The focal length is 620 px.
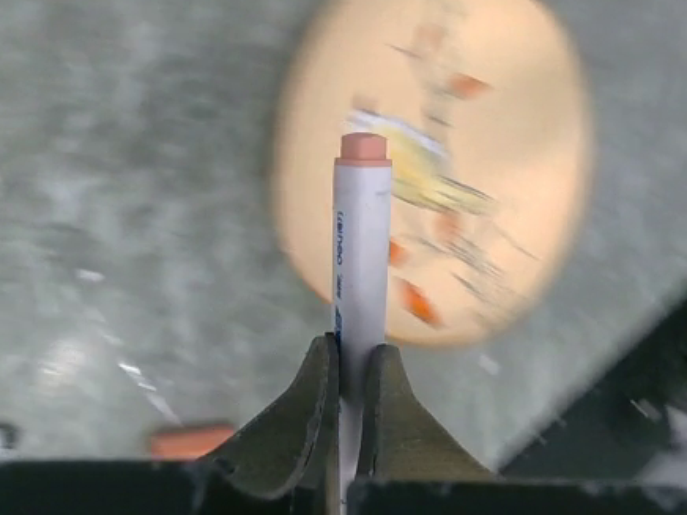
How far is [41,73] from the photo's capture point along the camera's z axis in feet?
0.846

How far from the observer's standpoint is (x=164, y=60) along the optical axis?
10.93 inches

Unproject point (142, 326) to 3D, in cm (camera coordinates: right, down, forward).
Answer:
(-9.3, 3.2, 29.3)

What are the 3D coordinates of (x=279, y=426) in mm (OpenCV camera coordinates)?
(-9, 25, 91)

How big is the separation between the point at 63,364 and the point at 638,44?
40.0 cm

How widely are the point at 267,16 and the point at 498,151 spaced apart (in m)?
0.149

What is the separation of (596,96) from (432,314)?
191mm

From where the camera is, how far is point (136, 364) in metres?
0.294

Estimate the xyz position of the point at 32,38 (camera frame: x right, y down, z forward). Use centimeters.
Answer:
(-12.2, -8.6, 25.4)

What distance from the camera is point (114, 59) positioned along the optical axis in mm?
269

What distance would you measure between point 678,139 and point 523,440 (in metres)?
0.253

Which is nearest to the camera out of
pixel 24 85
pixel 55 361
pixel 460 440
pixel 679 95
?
pixel 24 85

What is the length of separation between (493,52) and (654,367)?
11.54 inches

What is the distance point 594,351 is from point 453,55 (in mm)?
247

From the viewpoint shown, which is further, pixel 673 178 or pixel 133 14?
pixel 673 178

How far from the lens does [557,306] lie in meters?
0.418

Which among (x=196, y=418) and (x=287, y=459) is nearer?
(x=287, y=459)

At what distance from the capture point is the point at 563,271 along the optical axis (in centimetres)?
41.4

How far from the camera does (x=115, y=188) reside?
27.7cm

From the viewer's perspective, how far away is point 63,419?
0.283m

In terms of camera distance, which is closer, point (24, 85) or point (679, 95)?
point (24, 85)

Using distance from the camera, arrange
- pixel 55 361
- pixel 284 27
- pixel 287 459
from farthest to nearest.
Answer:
pixel 284 27
pixel 55 361
pixel 287 459

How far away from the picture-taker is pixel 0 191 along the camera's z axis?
0.258 metres
